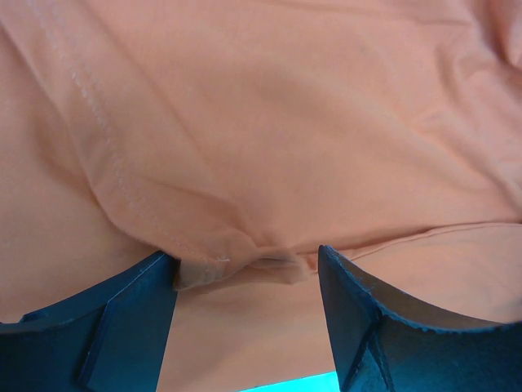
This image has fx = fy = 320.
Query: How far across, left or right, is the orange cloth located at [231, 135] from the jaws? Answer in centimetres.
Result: left 1.0 cm
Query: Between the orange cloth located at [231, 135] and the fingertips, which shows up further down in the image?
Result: the fingertips
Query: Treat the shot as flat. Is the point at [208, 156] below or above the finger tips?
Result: above
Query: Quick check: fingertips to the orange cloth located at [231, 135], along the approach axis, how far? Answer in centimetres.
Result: 5.6 cm
